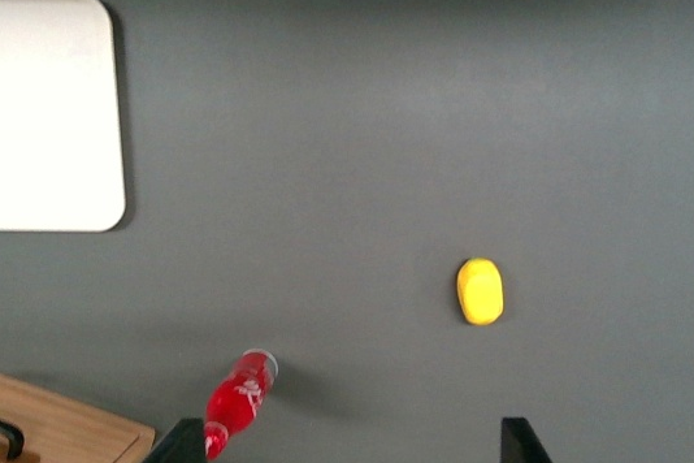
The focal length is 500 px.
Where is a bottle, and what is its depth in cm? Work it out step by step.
Position in the image: (235, 401)
Edges: (216, 389), (253, 417)
Size in pixels = sqrt((253 - 216)**2 + (417 - 389)**2) = 46 px
True size ~ 5.1 cm
Distance = focal length * true size / size in pixels = 500 * 5.1 / 46 = 55.4 cm
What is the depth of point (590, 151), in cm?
59.1
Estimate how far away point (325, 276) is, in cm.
61.6
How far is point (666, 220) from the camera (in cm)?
60.5
